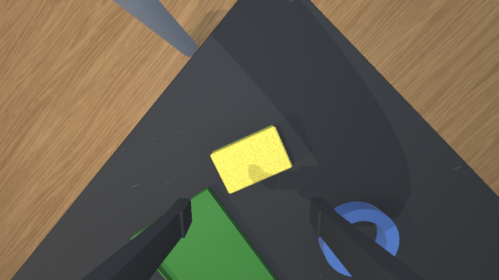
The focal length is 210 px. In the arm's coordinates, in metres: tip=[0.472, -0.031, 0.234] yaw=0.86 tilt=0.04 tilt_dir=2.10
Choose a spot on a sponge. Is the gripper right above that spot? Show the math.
Sponge: at (251, 159)
Going straight down, the gripper lands at: (248, 158)
Offset right in the image ≈ 0.003 m
Offset up in the image ≈ -0.001 m
Image right, in the arm's axes = (cos(yaw), sin(yaw)) = (cos(0.86), sin(0.86)) = (0.652, 0.758)
Image up, in the arm's axes = (-sin(yaw), cos(yaw)) = (-0.758, 0.652)
Move = offset right × image right + offset up × image up = 0.003 × (0.652, 0.758) + (-0.001) × (-0.758, 0.652) = (0.003, 0.002) m
New position = tip + move = (0.472, -0.031) + (0.003, 0.002) = (0.475, -0.029) m
Length of the move = √(0.003² + 0.002²) = 0.004 m
Lined up (within 0.02 m)? 0.004 < 0.02, so yes
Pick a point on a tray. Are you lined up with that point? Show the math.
Tray: at (213, 247)
Going straight down, the gripper lands at: (248, 158)
Offset right in the image ≈ -0.058 m
Offset up in the image ≈ -0.154 m
Image right, in the arm's axes = (cos(yaw), sin(yaw)) = (cos(0.86), sin(0.86)) = (0.652, 0.758)
Image up, in the arm's axes = (-sin(yaw), cos(yaw)) = (-0.758, 0.652)
Move = offset right × image right + offset up × image up = -0.058 × (0.652, 0.758) + (-0.154) × (-0.758, 0.652) = (0.079, -0.144) m
New position = tip + move = (0.472, -0.031) + (0.079, -0.144) = (0.551, -0.175) m
Length of the move = √(0.079² + (-0.144)²) = 0.164 m
Lined up (within 0.02 m)? 0.164 ≥ 0.02, so no
